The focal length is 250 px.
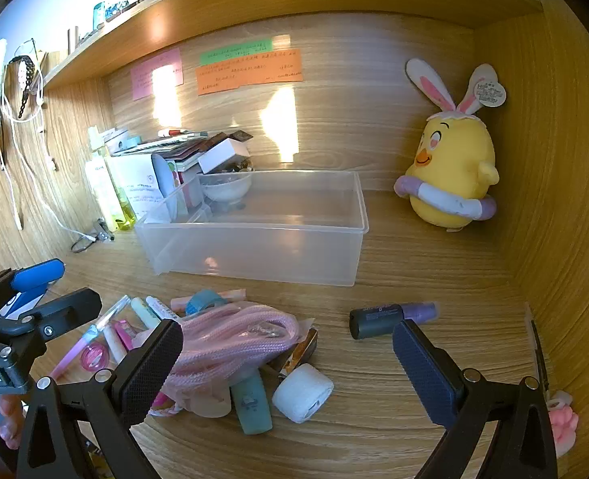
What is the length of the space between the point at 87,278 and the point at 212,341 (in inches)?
11.58

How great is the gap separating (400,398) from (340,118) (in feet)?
1.347

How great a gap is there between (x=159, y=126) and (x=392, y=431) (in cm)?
60.9

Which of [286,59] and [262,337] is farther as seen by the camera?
[286,59]

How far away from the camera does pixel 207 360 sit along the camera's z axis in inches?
5.75

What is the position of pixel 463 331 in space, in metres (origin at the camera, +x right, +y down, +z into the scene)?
(0.163, 0.086, 0.186)

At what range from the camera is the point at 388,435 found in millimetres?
124

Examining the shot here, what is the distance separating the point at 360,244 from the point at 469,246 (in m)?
0.204

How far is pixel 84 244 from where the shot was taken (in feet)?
1.210

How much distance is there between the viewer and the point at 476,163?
0.240 meters

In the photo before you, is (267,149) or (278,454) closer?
(278,454)

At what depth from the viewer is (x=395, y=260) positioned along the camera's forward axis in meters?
0.285

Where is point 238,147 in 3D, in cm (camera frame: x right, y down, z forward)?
(-9.8, -16.2, 41.0)

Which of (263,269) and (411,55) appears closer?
(263,269)

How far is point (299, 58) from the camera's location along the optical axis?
0.340 metres

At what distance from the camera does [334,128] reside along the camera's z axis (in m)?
0.406

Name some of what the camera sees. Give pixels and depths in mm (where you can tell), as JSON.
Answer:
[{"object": "purple cap", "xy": [420, 312], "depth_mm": 195}, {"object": "teal stick", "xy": [252, 404], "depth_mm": 146}, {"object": "small pink toy", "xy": [562, 425]}, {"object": "white roll", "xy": [303, 392], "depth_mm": 133}, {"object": "yellow plush chick", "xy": [453, 174], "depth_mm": 261}]

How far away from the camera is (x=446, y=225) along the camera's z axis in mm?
305
